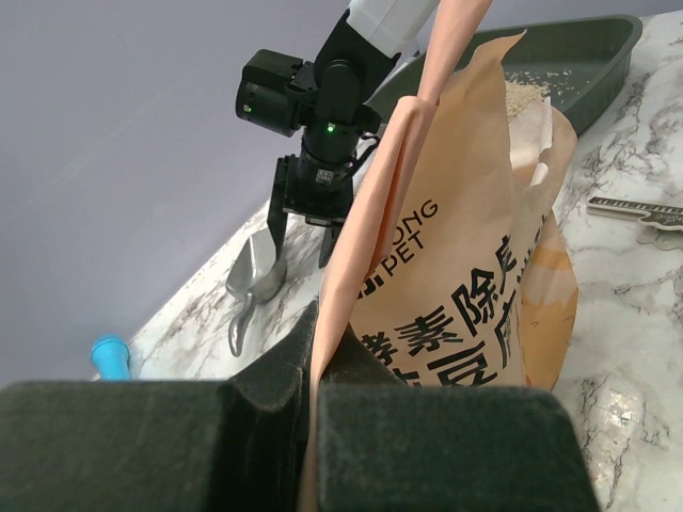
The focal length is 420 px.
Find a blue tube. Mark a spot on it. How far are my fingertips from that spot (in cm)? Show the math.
Where the fingertips would meet: at (326, 313), depth: about 14.9 cm
Blue tube: at (110, 354), depth: about 58.0 cm
Ahead = object depth - fingertip depth = 58.0 - 14.9 = 43.1 cm
Right of the fingertips: about -32.1 cm
Down from the fingertips: about 11.2 cm
Distance = sqrt(ahead^2 + right^2 + down^2) = sqrt(43.1^2 + (-32.1)^2 + 11.2^2) = 54.9 cm
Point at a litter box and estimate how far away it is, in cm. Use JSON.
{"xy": [580, 58], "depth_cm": 57.5}
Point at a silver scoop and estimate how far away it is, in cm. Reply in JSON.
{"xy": [254, 282], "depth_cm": 53.3}
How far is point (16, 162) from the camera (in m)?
0.536
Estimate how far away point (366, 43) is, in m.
0.338
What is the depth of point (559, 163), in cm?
24.2
